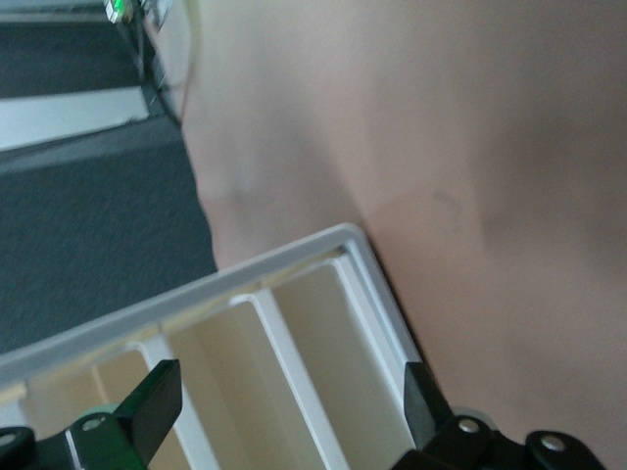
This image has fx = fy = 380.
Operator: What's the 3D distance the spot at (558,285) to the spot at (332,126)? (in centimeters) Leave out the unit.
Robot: 17.6
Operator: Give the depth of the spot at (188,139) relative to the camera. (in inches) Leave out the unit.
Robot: 23.0
